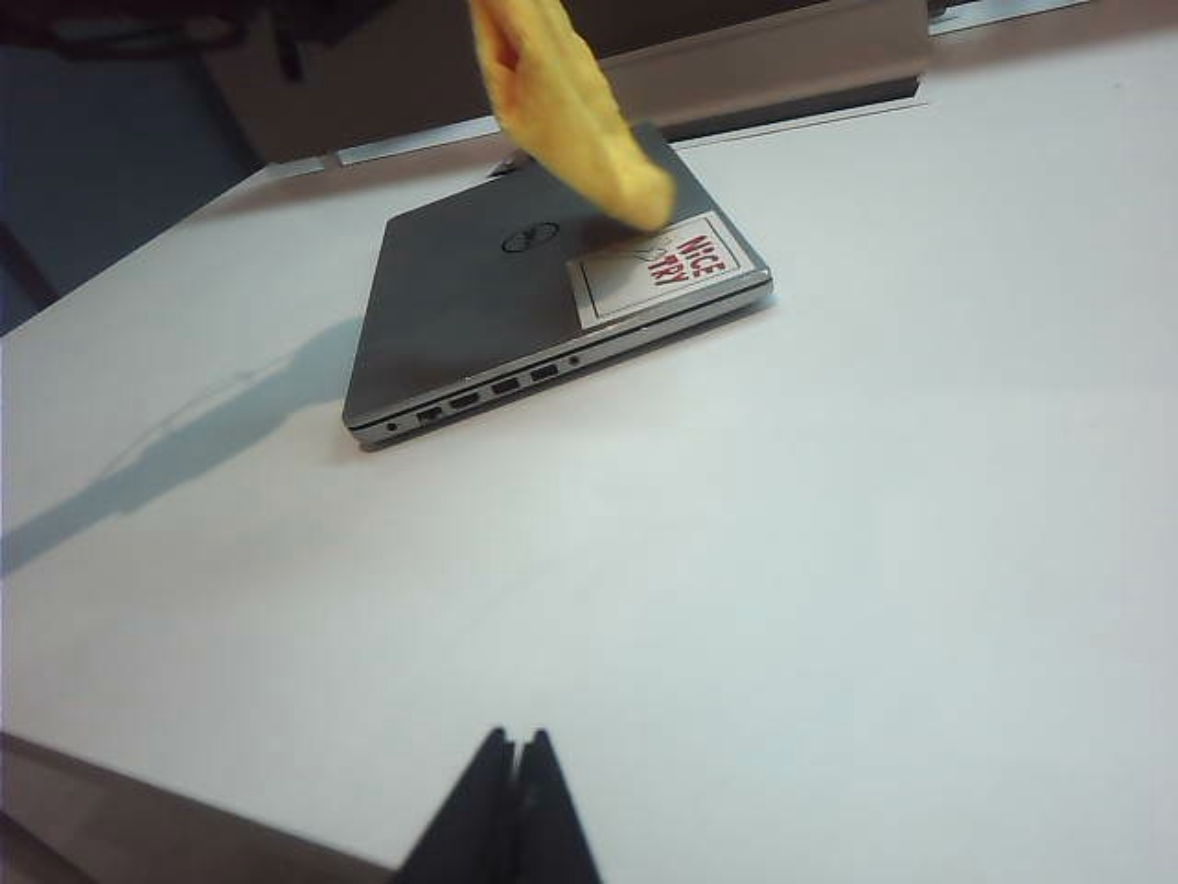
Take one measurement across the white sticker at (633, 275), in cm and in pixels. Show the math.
True size ≈ 8.9 cm
Edge pixels: (577, 295), (733, 240)
Size in pixels = √((733 - 577)² + (295 - 240)²) = 165 px
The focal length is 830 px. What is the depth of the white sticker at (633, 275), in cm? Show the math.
Distance from the camera = focal length · true size / size in pixels = 830 · 8.9 / 165 = 44.8 cm
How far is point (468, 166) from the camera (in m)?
0.834
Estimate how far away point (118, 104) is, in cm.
101.9
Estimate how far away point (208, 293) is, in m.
0.762
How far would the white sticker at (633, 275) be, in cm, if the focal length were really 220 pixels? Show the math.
Distance from the camera = focal length · true size / size in pixels = 220 · 8.9 / 165 = 11.9 cm
